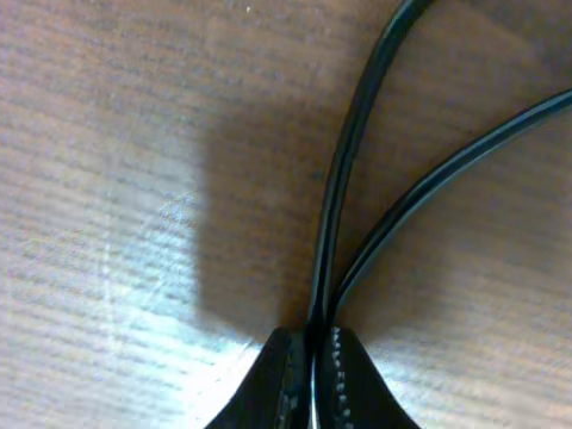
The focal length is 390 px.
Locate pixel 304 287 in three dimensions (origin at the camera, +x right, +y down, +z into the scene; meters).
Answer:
(0.005, 0.018, 0.094)

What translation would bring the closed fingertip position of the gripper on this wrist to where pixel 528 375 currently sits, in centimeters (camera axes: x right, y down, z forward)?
(5.7, 0.8, 0.1)

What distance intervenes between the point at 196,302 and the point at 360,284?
0.133 ft

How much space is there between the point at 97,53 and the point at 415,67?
2.66 inches

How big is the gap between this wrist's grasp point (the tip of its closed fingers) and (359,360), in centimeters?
2.3

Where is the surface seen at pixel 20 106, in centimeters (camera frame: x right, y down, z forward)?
(-5.8, -2.4, 8.9)

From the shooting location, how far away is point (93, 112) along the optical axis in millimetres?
88

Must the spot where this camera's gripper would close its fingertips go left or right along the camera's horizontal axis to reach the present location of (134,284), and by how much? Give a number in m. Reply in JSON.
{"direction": "left", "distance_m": 0.043}

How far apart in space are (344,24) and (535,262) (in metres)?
0.070

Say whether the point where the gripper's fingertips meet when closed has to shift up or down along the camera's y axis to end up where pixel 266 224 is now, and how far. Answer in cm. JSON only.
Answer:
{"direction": "up", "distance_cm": 3.1}

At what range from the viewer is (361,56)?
3.17 inches

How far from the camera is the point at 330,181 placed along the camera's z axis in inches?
3.39

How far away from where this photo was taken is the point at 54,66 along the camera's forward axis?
0.086m

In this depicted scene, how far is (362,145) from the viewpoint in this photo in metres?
0.085

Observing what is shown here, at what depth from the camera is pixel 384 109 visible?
83 millimetres

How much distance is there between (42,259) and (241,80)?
65 mm

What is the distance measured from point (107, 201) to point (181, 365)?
4.5 cm

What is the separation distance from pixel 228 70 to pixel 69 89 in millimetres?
35

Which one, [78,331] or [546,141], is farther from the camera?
[78,331]

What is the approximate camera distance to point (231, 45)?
82 millimetres

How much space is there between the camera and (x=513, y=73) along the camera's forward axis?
0.258ft

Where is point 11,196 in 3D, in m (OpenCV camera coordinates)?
(-0.064, -0.004, 0.094)

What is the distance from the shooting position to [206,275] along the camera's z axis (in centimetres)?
9.5
